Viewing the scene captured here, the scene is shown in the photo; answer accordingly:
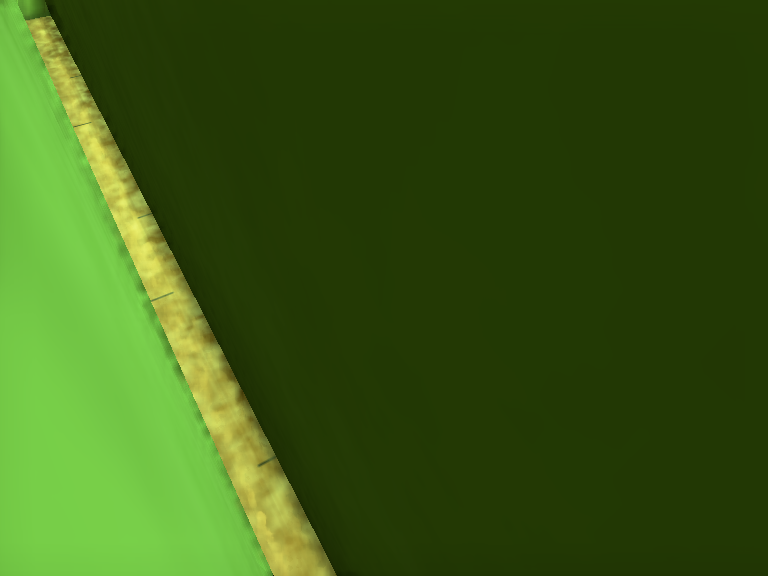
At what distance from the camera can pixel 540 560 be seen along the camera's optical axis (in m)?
0.22

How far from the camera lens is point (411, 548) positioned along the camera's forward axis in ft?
1.35

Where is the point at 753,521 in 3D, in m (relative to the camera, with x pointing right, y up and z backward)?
(0.081, -0.051, -0.120)

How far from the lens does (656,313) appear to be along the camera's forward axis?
0.12 meters

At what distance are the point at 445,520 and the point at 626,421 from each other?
0.20m

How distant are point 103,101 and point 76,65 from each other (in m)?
0.76

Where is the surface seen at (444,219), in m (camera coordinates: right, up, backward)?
(0.020, 0.023, -0.184)

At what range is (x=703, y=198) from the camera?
0.10 metres

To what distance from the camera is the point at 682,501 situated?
137 mm

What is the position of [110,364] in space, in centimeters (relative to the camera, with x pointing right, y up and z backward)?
(-3.1, -0.9, -6.1)

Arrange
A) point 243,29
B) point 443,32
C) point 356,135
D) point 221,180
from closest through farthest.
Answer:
point 443,32 < point 356,135 < point 243,29 < point 221,180

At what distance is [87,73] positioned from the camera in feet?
5.42

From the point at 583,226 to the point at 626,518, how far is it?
0.299 feet

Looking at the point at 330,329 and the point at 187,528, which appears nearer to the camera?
the point at 187,528

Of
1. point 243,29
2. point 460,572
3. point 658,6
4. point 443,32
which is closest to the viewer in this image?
point 658,6

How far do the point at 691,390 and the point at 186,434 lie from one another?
13.3 centimetres

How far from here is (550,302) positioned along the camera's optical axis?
152 millimetres

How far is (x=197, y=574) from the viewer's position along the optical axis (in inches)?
2.17

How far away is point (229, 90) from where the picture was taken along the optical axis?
0.35m

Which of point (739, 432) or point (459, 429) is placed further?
point (459, 429)

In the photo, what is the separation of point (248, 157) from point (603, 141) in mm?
303

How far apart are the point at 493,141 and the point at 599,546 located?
0.14 metres

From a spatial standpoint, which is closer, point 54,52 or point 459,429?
point 459,429
